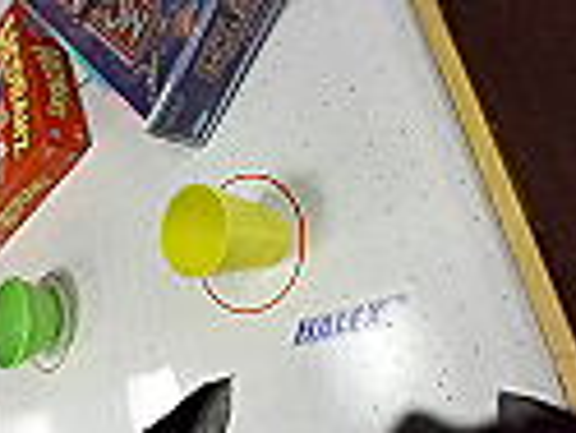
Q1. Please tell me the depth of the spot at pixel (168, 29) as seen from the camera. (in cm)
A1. 35.6

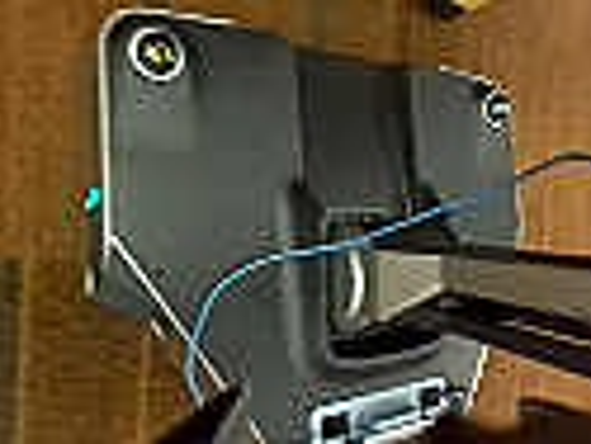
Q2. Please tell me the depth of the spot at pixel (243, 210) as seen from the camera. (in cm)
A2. 48.9

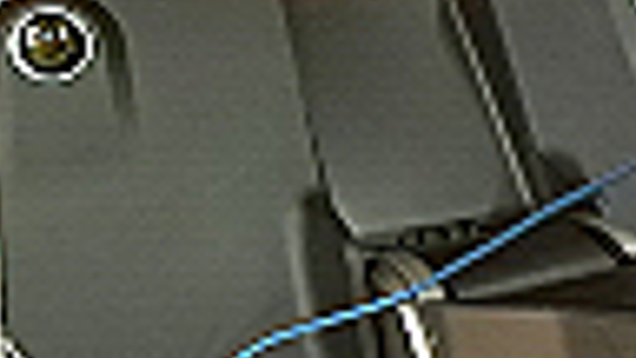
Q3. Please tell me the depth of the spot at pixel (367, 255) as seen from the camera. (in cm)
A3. 39.8

